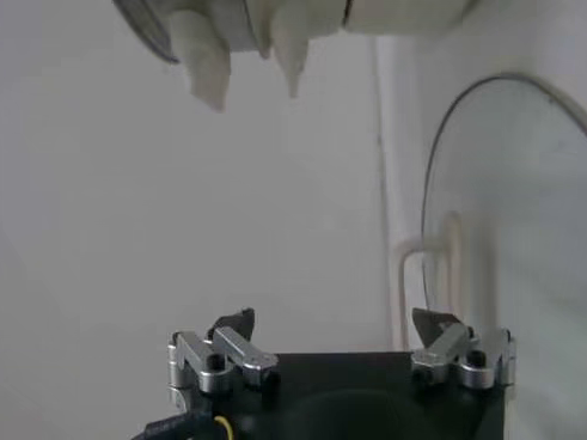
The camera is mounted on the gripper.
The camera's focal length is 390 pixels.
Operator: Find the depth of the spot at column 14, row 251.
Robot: 63.2 centimeters
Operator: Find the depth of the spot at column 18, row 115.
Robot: 60.1 centimeters
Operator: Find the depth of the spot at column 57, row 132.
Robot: 60.5 centimeters
